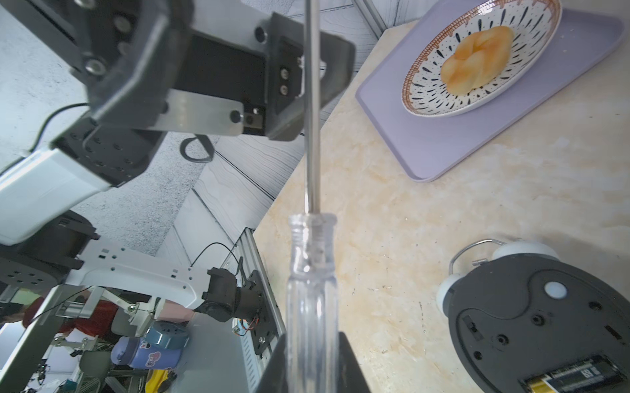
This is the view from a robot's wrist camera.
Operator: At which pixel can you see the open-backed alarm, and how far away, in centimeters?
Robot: (534,307), 17.5 centimetres
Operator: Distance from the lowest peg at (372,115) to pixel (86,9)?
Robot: I don't see any lowest peg in this image.
